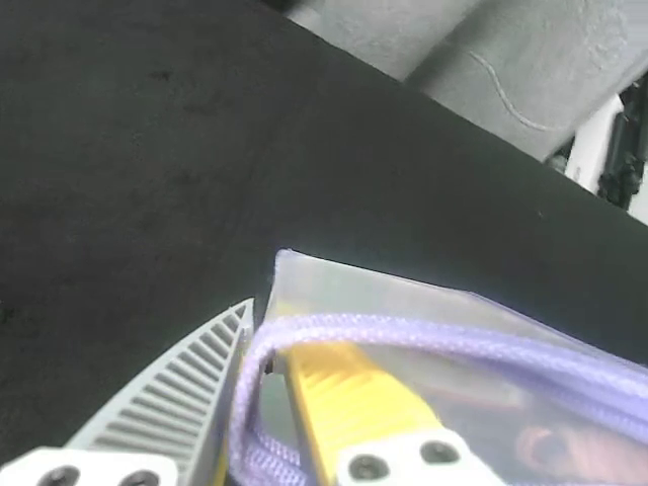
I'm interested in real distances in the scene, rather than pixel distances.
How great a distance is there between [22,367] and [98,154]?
0.116m

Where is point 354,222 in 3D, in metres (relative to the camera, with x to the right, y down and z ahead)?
(0.025, -0.009, 0.278)

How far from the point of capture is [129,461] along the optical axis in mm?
70

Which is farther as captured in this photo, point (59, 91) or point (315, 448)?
point (59, 91)

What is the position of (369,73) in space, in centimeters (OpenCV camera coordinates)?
(3.6, -10.4, 29.4)

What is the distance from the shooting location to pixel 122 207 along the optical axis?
0.252 m

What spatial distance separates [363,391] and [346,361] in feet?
0.040

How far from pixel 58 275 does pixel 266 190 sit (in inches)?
4.70

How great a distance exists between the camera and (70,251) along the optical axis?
0.244 meters

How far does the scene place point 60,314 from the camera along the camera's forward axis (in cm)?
23.9

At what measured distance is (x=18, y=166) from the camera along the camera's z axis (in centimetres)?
24.4

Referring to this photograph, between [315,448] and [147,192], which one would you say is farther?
[147,192]

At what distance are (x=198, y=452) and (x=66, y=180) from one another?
0.694 feet

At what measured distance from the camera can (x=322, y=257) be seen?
270mm

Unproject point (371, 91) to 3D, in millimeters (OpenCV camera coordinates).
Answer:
(37, -92, 292)

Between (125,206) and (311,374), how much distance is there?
0.188 m

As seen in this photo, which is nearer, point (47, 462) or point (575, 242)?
point (47, 462)

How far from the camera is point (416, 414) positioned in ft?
0.293

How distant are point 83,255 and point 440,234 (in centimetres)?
20.6

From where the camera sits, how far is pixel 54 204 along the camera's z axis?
245mm

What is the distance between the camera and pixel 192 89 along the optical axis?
269 millimetres
